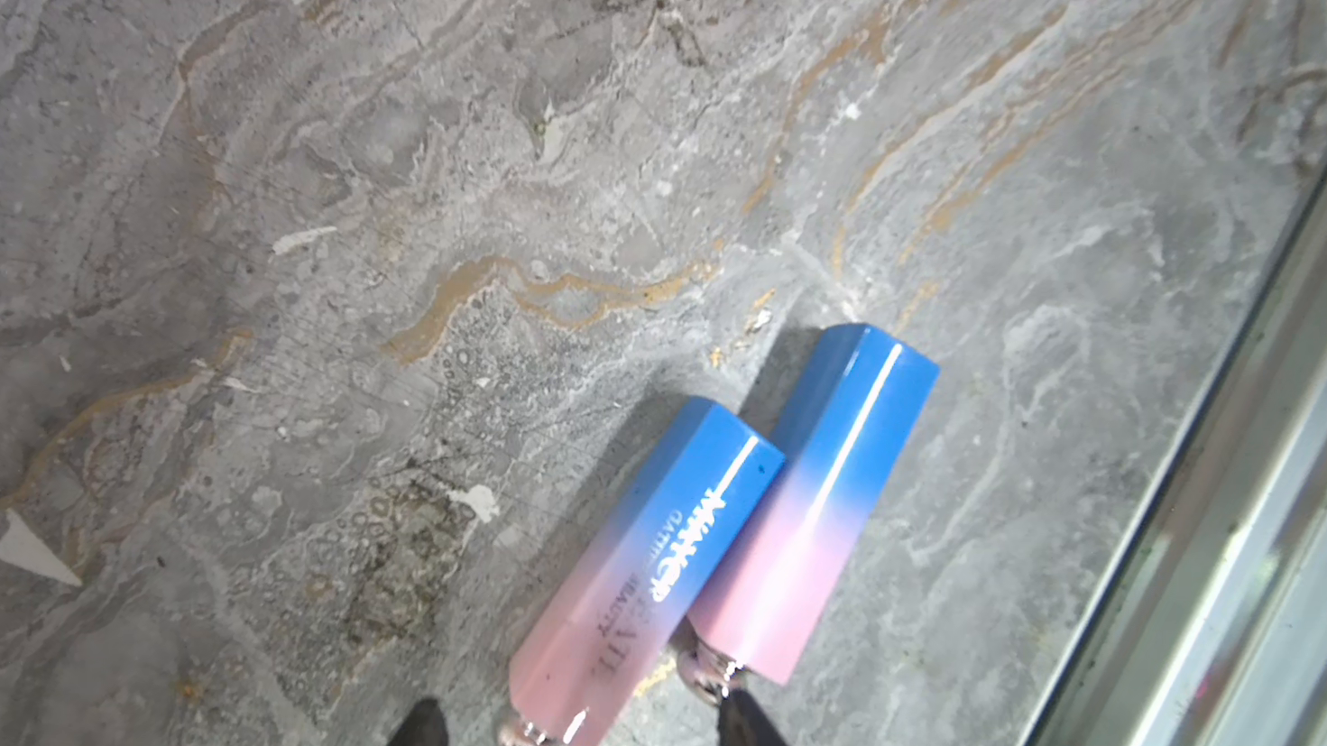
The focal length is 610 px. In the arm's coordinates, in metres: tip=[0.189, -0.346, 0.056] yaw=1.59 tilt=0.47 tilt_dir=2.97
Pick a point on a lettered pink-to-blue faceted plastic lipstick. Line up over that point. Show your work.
Lettered pink-to-blue faceted plastic lipstick: pixel (646, 572)
Spot straight below the gripper: (572, 651)
Offset right in the picture ≈ 0.014 m
Offset up in the picture ≈ 0.015 m
Picture right, in the arm's axes = (cos(yaw), sin(yaw)) = (cos(1.59), sin(1.59)) = (-0.019, 1.000)
Picture up, in the arm's axes = (-sin(yaw), cos(yaw)) = (-1.000, -0.019)
Move = offset right × picture right + offset up × picture up = 0.014 × (-0.019, 1.000) + 0.015 × (-1.000, -0.019) = (-0.015, 0.014) m
Target = tip + move = (0.189, -0.346) + (-0.015, 0.014) = (0.174, -0.332) m
Distance to move = √((-0.015)² + 0.014²) = 0.021 m
Lined up to begin with (within 0.02 m)? 0.021 ≥ 0.02, so no
